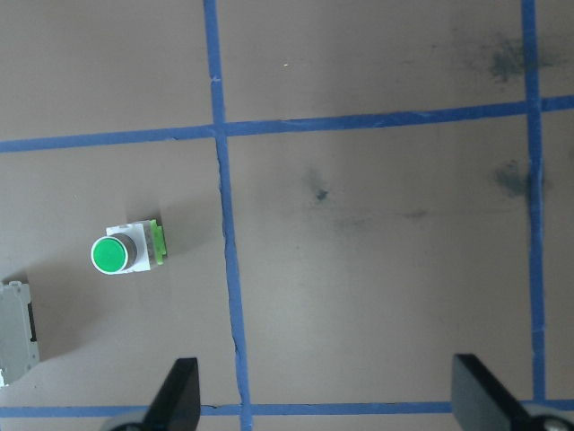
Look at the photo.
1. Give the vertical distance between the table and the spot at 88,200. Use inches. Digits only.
0.0
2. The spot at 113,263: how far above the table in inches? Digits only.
2.4
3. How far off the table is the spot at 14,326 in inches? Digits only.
0.9
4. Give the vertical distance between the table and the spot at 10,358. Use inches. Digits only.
1.4
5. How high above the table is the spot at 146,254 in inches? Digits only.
1.4
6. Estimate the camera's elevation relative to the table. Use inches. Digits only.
13.2
